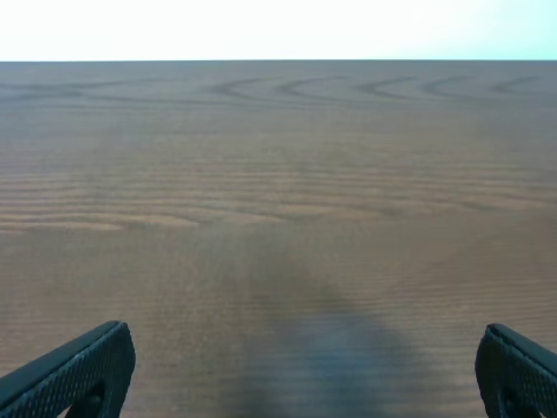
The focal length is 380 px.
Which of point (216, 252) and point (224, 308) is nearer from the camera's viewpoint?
point (224, 308)

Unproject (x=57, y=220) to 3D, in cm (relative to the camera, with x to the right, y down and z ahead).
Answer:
(-18.7, 0.9, 33.0)

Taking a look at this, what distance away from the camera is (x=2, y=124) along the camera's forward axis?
17.31 inches

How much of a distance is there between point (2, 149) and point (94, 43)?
0.26m

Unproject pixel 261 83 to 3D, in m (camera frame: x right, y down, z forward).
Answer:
(-0.022, -0.174, 0.523)

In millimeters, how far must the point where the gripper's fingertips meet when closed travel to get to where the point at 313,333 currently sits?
164

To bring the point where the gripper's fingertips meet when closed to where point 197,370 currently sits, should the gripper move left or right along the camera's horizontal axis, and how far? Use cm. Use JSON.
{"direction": "left", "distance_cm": 5.4}

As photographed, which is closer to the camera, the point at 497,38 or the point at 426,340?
the point at 426,340

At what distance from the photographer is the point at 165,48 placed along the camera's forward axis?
58.7 centimetres

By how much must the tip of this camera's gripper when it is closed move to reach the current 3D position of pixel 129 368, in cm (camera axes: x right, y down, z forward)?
(-4.3, 0.7, 0.4)

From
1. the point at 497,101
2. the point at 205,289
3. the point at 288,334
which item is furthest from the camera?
the point at 497,101

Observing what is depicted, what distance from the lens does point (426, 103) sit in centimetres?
48.6

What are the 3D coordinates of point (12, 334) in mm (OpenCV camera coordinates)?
(-171, 81, 252)

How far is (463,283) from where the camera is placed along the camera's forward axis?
27.7 centimetres

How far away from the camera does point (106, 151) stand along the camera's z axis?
403mm

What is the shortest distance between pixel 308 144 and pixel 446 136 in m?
0.17

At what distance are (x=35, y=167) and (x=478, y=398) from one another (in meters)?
0.42

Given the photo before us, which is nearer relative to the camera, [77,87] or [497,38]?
[77,87]

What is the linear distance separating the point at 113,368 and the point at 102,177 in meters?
0.32

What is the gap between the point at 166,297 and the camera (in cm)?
27.3

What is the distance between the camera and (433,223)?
324mm

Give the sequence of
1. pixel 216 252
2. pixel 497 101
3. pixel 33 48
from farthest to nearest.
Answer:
pixel 33 48
pixel 497 101
pixel 216 252

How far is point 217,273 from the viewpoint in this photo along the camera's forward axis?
28.8cm

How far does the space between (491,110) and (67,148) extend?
50.8cm

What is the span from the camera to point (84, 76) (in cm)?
53.3

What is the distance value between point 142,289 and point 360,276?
0.527 ft

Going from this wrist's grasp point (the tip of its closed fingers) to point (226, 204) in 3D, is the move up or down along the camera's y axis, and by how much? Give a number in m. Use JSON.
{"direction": "up", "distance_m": 0.037}
